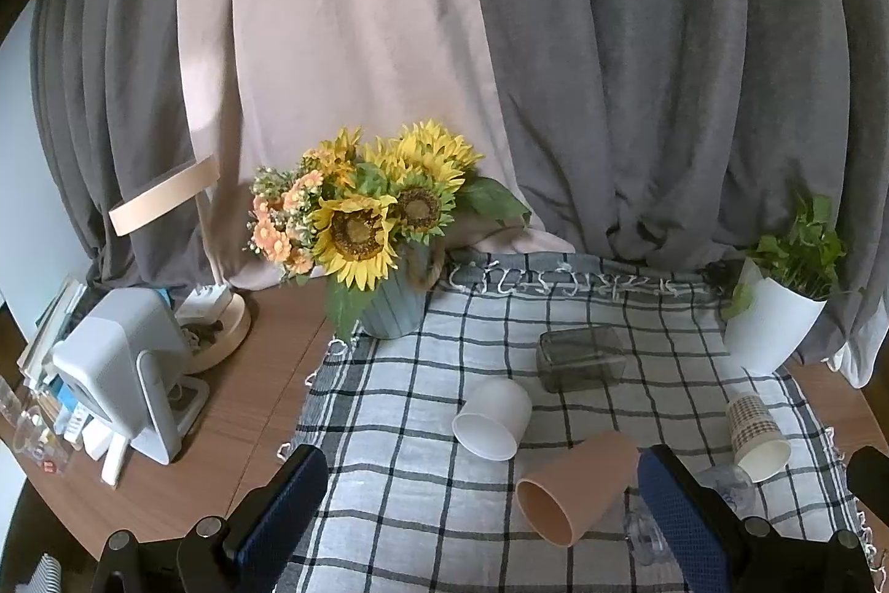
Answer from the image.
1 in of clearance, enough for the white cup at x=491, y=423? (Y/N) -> N
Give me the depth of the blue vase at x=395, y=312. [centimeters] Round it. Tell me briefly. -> Along the camera's viewing axis, the blue vase at x=395, y=312 is 49 cm out.
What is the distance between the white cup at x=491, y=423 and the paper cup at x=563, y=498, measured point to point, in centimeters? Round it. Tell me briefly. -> Going straight from the white cup at x=491, y=423 to the paper cup at x=563, y=498 covers 10 cm.
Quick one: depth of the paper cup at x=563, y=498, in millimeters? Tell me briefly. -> From where the picture was taken, the paper cup at x=563, y=498 is about 277 mm away.
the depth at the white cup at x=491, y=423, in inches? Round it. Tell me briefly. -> The depth of the white cup at x=491, y=423 is 14 in.
